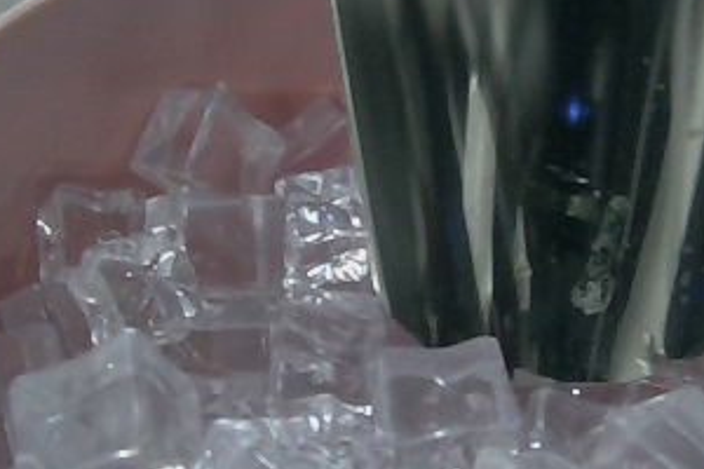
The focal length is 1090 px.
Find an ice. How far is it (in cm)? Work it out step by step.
Position in the image: (202, 141)
Edges: (143, 135), (286, 143)
Apparent span = sqrt((286 - 143)^2 + (143 - 135)^2) = 143 px
True span: about 3.0 cm
Depth = focal length * true span / apparent span = 1090 * 3.0 / 143 = 22.9 cm
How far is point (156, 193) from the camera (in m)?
0.226
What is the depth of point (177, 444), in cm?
18.1
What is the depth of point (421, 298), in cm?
19.8
